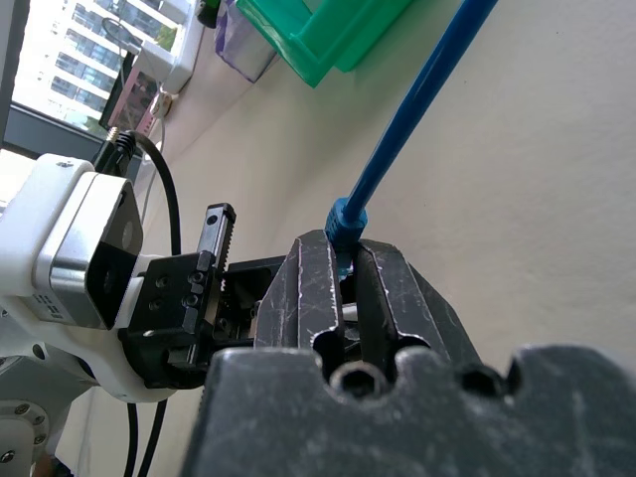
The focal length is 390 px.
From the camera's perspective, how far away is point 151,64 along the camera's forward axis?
0.646 meters

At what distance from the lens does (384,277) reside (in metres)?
0.076

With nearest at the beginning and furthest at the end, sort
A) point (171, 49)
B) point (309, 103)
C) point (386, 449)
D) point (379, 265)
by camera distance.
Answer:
1. point (386, 449)
2. point (379, 265)
3. point (309, 103)
4. point (171, 49)

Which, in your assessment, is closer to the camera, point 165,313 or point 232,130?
point 165,313

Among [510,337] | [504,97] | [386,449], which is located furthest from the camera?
[504,97]

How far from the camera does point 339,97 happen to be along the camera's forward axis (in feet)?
0.884

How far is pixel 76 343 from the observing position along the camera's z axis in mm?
136

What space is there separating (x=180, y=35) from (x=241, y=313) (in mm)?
656

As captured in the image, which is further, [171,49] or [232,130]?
[171,49]

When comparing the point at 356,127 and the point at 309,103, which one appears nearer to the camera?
the point at 356,127

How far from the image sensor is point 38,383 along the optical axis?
18.4 cm

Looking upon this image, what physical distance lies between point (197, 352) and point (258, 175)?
21.0cm

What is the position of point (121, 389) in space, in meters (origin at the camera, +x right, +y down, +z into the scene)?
(-0.073, 0.057, 0.149)

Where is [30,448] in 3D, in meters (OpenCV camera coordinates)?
(-0.141, 0.104, 0.194)

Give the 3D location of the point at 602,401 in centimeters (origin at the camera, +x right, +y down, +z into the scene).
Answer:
(3.2, 1.8, 4.3)

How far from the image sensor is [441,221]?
0.172 m

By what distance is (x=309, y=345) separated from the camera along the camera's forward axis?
0.060 meters

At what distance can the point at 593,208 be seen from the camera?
124 millimetres

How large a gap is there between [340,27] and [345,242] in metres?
0.190

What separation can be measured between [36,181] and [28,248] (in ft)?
0.081

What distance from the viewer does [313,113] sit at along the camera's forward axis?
29.1cm

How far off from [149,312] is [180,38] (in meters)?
0.663

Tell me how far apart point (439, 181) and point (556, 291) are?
0.234ft
